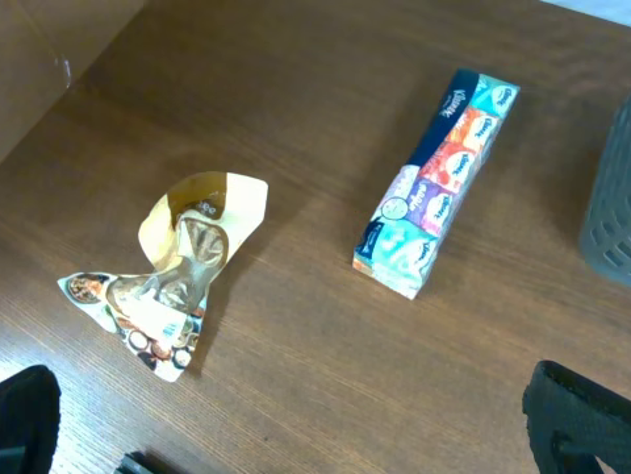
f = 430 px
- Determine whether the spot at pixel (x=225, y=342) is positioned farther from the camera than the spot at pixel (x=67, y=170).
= no
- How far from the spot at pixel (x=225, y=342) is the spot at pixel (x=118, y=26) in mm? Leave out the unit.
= 483
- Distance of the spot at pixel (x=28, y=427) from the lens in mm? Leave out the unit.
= 85
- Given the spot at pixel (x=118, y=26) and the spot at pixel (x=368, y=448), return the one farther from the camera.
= spot at pixel (x=118, y=26)
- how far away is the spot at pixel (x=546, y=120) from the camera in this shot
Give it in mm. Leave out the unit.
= 522
